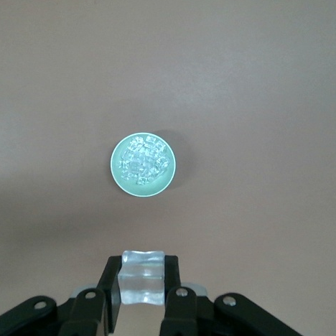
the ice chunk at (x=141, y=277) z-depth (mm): 141
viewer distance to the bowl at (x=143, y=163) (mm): 606
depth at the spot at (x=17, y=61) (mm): 590
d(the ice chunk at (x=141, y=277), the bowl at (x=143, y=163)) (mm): 471
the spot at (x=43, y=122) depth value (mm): 611
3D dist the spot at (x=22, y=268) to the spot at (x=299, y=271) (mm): 679
